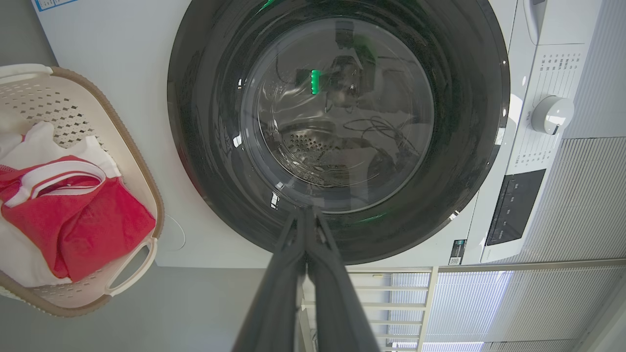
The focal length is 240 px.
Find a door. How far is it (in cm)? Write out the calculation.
Pixel: (211, 147)
Edge pixels: (179, 132), (498, 132)
Apparent size = 498 - 179 = 319 px
Actual size ~ 42.5 cm
Depth = focal length * actual size / apparent size = 240 * 42.5 / 319 = 32.0 cm
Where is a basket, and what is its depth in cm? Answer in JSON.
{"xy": [137, 147], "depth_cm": 39.6}
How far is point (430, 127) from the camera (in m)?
0.34
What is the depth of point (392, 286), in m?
1.43
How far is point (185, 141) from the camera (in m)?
0.34
